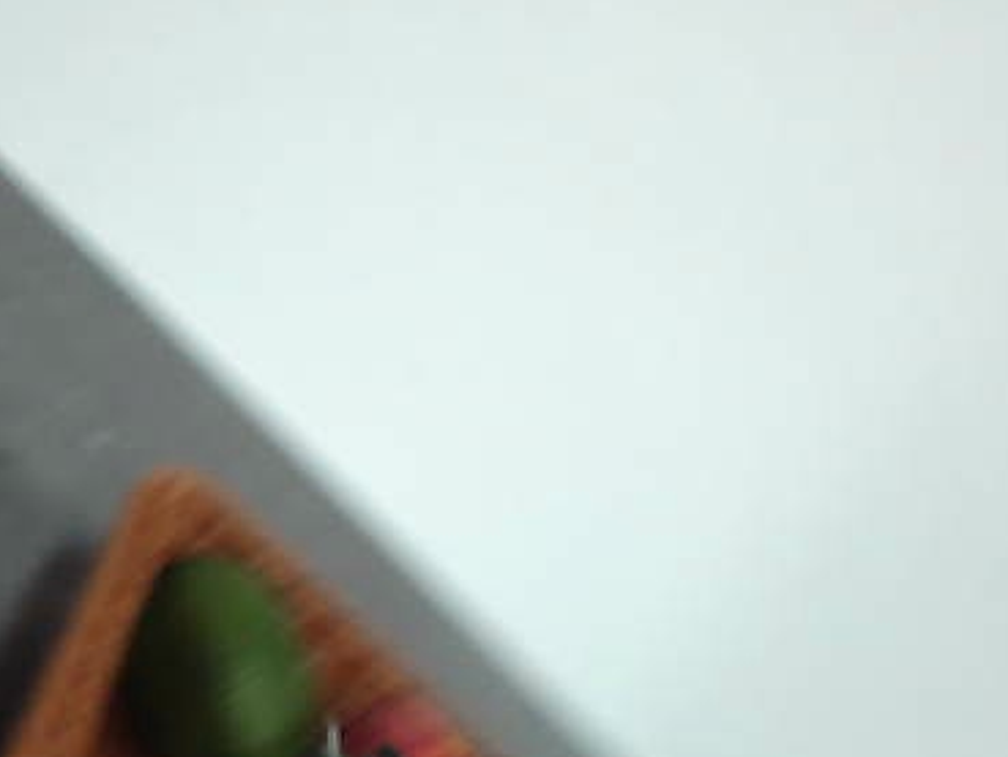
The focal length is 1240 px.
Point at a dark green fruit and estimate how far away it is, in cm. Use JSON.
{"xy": [214, 676], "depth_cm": 37.0}
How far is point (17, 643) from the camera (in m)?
0.37
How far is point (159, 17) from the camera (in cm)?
66.6
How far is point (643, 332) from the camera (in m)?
0.72
